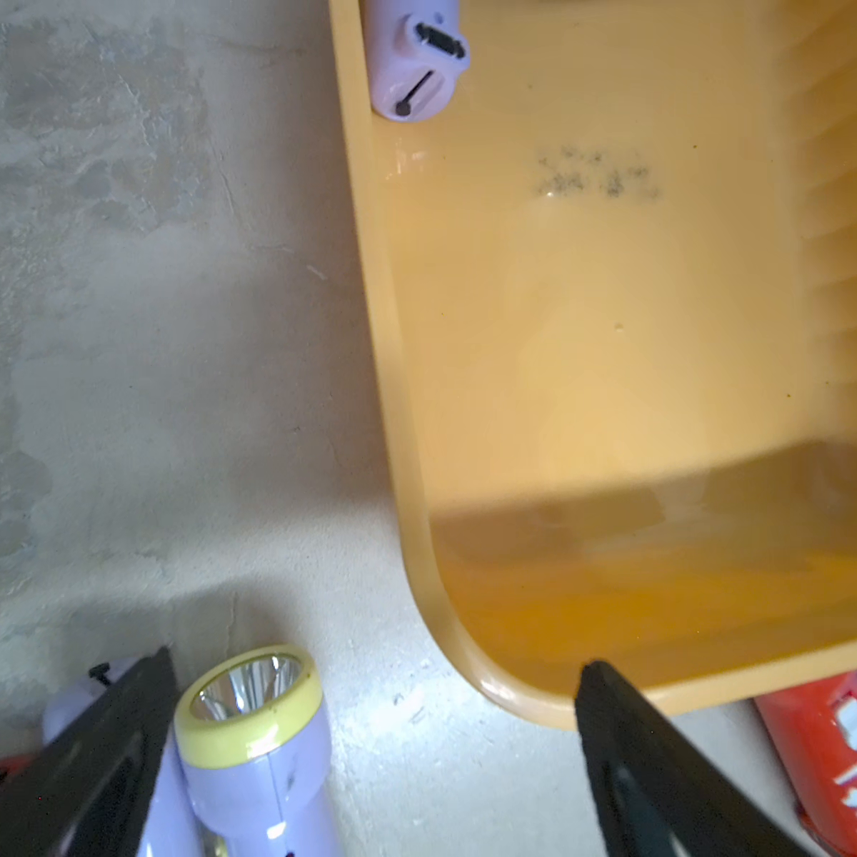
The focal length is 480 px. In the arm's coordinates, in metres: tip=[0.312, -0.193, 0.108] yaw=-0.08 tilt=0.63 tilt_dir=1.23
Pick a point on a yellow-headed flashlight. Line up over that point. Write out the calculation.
Yellow-headed flashlight: at (255, 742)
Spot straight below the gripper: (341, 593)
Gap right in the image ≈ -0.028 m
Gap up in the image ≈ -0.028 m
Image right, in the arm's axes = (cos(yaw), sin(yaw)) = (cos(-0.08), sin(-0.08)) = (0.997, -0.080)
Image up, in the arm's axes = (-sin(yaw), cos(yaw)) = (0.080, 0.997)
Move = gap right × image right + gap up × image up = -0.028 × (0.997, -0.080) + (-0.028) × (0.080, 0.997) = (-0.030, -0.026) m
Goal = tip + move = (0.312, -0.193) + (-0.030, -0.026) = (0.282, -0.219) m
Length of the move = √((-0.030)² + (-0.026)²) = 0.040 m
Lined up already (within 0.02 m)? 0.040 ≥ 0.02, so no
